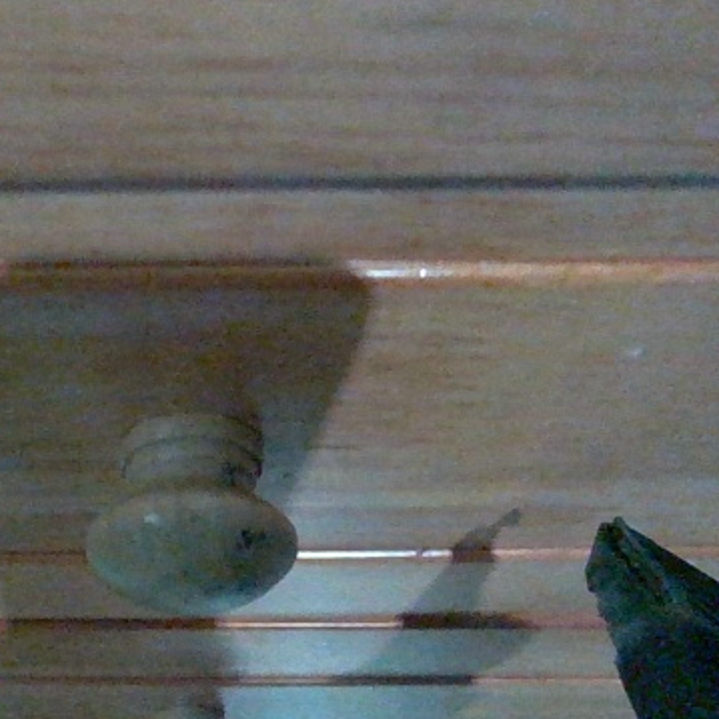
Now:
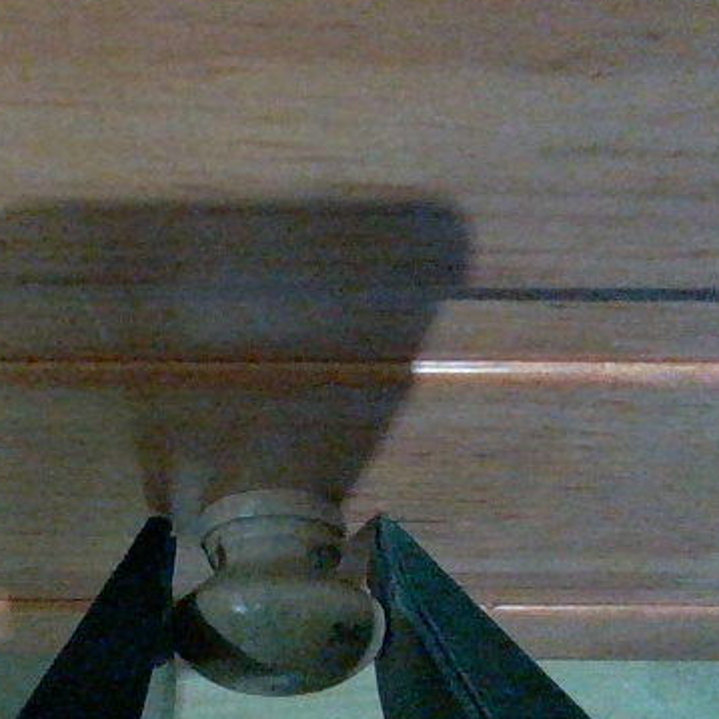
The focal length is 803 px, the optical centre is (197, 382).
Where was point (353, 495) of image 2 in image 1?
moved
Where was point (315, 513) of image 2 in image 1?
moved
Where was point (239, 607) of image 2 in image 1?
moved
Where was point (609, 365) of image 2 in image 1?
moved
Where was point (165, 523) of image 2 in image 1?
on the gripper
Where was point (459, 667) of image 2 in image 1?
on the gripper
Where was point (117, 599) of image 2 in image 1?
on the gripper
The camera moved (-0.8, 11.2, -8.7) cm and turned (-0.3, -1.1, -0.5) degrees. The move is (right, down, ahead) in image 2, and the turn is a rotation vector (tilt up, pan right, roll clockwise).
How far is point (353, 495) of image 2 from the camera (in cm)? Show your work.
In image 1: it moved, so can't triangulate
Depth by eye ≈ 9.2 cm
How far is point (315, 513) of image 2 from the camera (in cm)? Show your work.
In image 1: it moved, so can't triangulate
Depth by eye ≈ 9.0 cm
